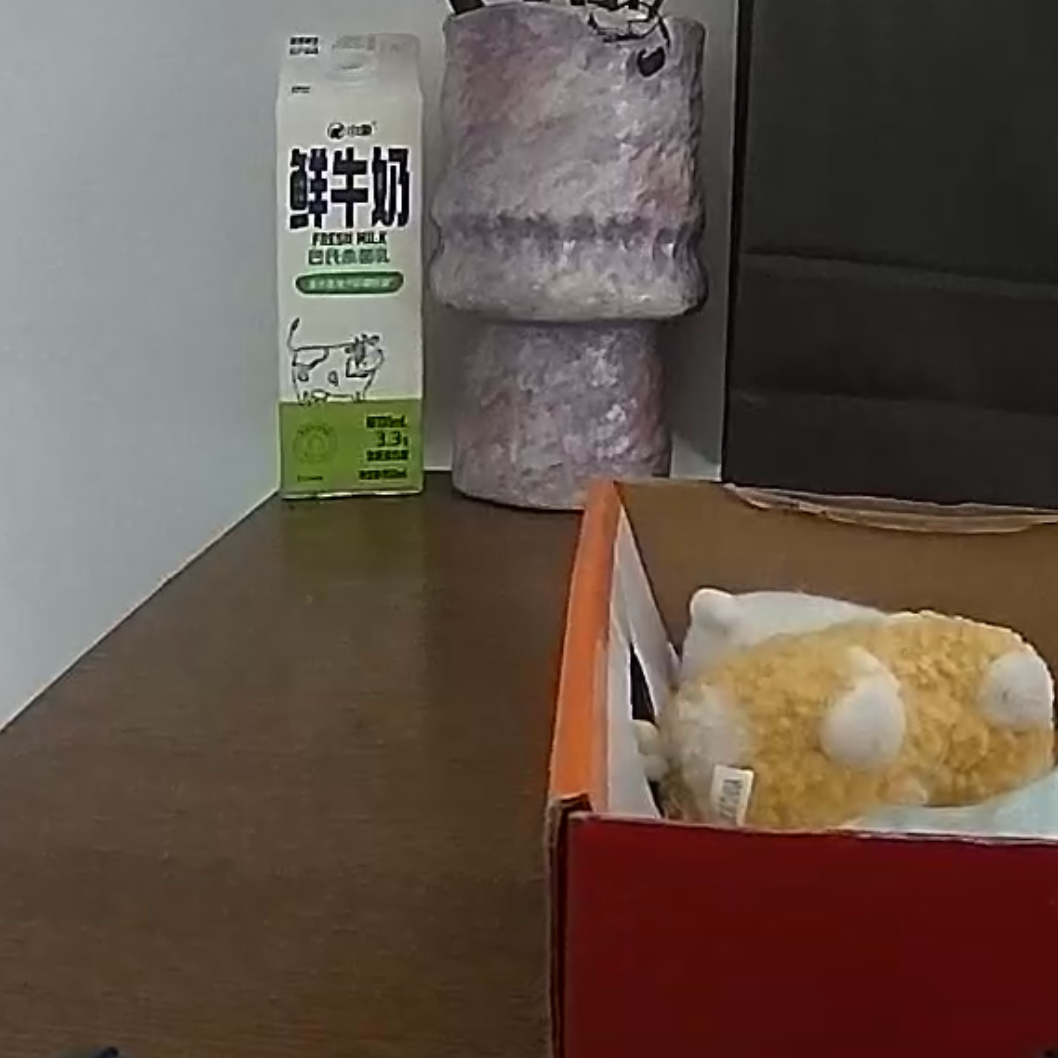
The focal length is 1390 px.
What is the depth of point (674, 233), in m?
0.61
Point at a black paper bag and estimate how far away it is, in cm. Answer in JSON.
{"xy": [1003, 95], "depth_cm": 56.9}
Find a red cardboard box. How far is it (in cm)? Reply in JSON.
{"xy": [765, 1001], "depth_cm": 21.0}
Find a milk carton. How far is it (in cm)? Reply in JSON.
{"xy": [352, 86], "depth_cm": 60.8}
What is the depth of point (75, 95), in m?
0.70
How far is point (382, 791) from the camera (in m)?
0.37
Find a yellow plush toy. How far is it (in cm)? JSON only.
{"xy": [921, 707], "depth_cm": 30.2}
